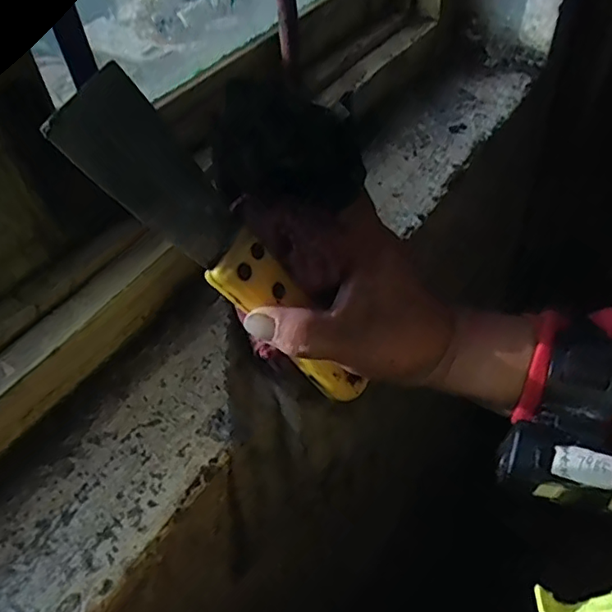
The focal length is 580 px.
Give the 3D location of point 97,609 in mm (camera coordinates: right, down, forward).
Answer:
(-92, 134, 256)

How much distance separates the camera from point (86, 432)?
0.310m

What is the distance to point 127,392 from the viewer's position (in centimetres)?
32.5

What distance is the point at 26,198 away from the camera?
0.318m

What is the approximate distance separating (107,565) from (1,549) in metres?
0.053

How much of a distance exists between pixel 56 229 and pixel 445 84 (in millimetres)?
361

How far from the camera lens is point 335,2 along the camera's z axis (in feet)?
1.583

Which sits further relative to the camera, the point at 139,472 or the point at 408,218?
the point at 408,218

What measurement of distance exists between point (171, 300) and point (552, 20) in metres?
0.411

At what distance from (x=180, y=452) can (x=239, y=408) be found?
0.038 meters

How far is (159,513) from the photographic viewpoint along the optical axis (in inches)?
11.06

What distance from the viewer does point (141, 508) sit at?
0.283m

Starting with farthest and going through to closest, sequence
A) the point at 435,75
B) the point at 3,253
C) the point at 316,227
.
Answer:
the point at 435,75, the point at 3,253, the point at 316,227

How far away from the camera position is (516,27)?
52.6cm

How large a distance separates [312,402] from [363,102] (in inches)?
10.20

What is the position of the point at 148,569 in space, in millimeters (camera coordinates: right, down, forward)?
(-75, 125, 274)

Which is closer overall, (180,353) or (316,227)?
(316,227)

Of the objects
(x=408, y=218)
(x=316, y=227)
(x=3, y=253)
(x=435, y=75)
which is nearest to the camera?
(x=316, y=227)

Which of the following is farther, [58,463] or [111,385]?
[111,385]

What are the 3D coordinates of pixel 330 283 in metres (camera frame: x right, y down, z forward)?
(0.012, -0.012, 0.296)

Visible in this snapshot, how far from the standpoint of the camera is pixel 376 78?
47.8 cm

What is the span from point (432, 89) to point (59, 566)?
1.498 ft

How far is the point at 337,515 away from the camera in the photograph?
0.553 metres
